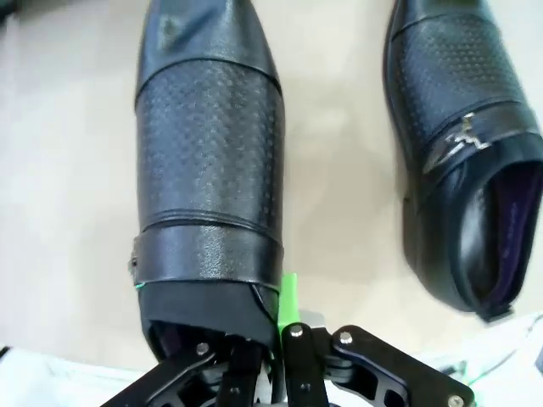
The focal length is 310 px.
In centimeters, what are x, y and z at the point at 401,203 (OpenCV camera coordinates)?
(10.1, -0.4, 22.7)

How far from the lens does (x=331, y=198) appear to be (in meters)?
0.224

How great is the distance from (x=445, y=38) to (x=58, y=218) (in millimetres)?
323

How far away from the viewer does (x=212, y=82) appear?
0.119m

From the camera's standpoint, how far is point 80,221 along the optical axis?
22.2 centimetres

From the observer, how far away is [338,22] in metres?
0.186

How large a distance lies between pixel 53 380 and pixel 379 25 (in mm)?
762

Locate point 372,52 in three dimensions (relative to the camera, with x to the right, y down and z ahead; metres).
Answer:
(0.071, -0.111, 0.193)

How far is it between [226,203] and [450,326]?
0.927 ft

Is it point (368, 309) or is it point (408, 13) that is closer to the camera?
point (408, 13)

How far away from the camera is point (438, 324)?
0.872ft

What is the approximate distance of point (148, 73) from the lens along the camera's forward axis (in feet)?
0.408

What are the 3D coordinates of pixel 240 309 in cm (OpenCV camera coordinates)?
(-1.2, 3.6, 10.5)

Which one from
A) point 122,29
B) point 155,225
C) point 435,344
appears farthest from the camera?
point 435,344

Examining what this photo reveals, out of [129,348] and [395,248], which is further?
[129,348]

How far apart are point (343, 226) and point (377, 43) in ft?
0.460

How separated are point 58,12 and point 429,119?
0.950 ft

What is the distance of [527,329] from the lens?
45.2cm

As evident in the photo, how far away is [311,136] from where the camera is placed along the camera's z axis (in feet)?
0.691

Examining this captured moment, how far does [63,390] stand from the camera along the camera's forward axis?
16.95 inches

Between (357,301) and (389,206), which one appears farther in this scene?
(357,301)

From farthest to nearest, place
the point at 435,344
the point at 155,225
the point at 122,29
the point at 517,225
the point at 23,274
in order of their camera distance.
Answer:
the point at 435,344 → the point at 23,274 → the point at 122,29 → the point at 517,225 → the point at 155,225

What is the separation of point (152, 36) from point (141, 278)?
112mm
